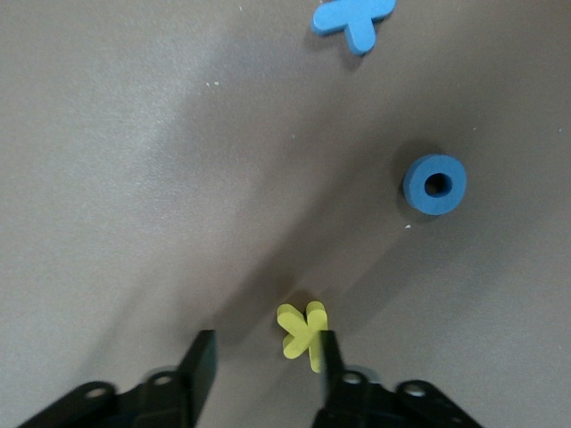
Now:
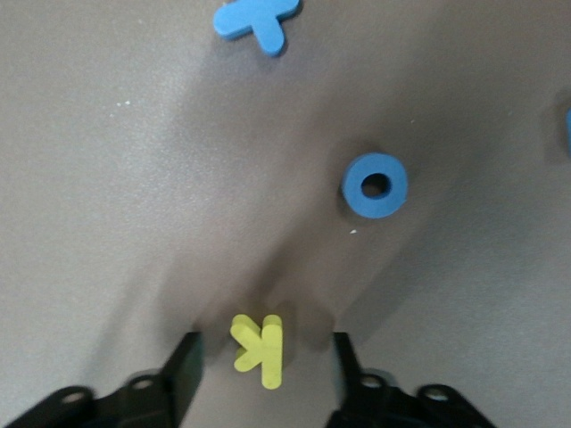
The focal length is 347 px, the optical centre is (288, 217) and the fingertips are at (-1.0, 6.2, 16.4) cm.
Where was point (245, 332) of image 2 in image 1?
[291, 320]
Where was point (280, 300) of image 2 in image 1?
[323, 287]
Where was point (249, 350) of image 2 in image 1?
[296, 337]
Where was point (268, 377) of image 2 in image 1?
[317, 361]
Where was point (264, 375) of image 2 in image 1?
[312, 360]
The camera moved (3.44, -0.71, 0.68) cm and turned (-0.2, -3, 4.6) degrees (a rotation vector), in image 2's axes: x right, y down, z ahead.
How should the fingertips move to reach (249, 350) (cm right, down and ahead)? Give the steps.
Same point in image 1: (296, 337)
Lens distortion: small
With the camera's turn undone = (296, 337) rotated by (0.2, 3, -4.6) degrees = (324, 334)
Parallax in x = 324 - 249 = 75 px
Pixels from centre = 324 - 288 = 36 px
Depth = (focal length * move right - pixels from centre * move ahead) / parallax = (347 * 3.44 - 36 * 0.68) / 75 = (1193.68 - 24.48) / 75 = 1169.2 / 75 = 15.6 cm
Right of the camera = (x - centre x) * depth / focal length = (249 - 288) * 15.6 / 347 = -1.8 cm
Down from the camera = (y - centre y) * depth / focal length = (350 - 217) * 15.6 / 347 = 6.0 cm
Offset = (right, down, depth) - fingertips = (-1.8, 6.0, 15.6) - (-1.0, 6.2, 16.4) = (-0.8, -0.2, -0.8) cm
Would closing now pinch that exact spot? yes
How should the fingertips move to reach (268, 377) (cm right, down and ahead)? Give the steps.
Same point in image 1: (317, 361)
Lens distortion: small
With the camera's turn undone = (317, 361) rotated by (0.2, 3, -4.6) degrees = (347, 357)
Parallax in x = 347 - 268 = 79 px
Pixels from centre = 347 - 288 = 59 px
Depth = (focal length * move right - pixels from centre * move ahead) / parallax = (347 * 3.44 - 59 * 0.68) / 79 = (1193.68 - 40.12) / 79 = 1153.56 / 79 = 14.6 cm
Right of the camera = (x - centre x) * depth / focal length = (268 - 288) * 14.6 / 347 = -0.8 cm
Down from the camera = (y - centre y) * depth / focal length = (377 - 217) * 14.6 / 347 = 6.7 cm
Offset = (right, down, depth) - fingertips = (-0.8, 6.7, 14.6) - (-1.0, 6.2, 16.4) = (0.2, 0.5, -1.8) cm
Would closing now pinch that exact spot? yes
